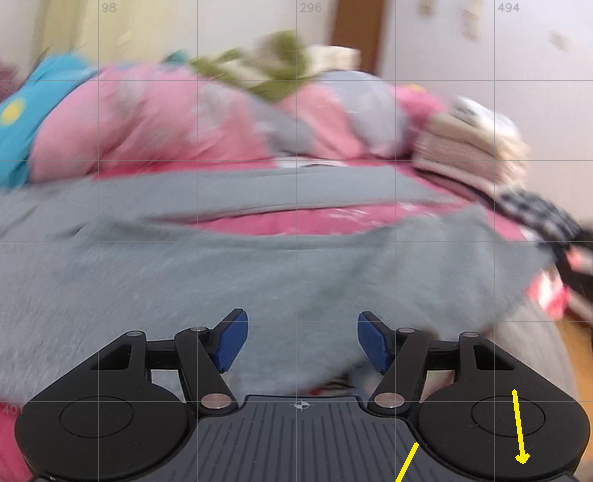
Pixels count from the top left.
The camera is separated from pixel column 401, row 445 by four centimetres.
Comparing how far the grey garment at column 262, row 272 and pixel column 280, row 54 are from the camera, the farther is pixel column 280, row 54.
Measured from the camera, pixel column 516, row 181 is sixty-two centimetres away.
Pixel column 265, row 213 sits forty-one centimetres from the camera.
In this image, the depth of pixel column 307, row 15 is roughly two hundred thirty-four centimetres.
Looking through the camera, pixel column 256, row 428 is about five centimetres away.
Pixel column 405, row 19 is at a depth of one hundred sixty-eight centimetres.
